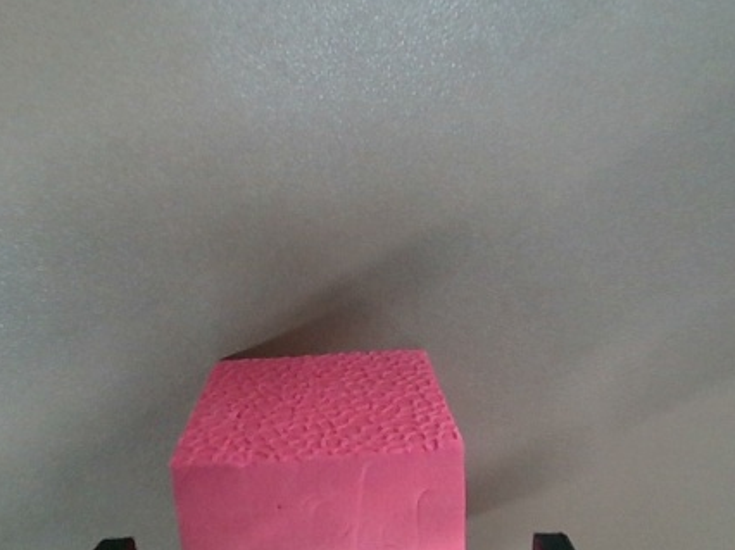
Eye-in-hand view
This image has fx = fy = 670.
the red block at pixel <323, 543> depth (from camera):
13.8cm.
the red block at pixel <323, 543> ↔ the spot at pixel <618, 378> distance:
10.4cm.
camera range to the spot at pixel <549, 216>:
18.2cm.
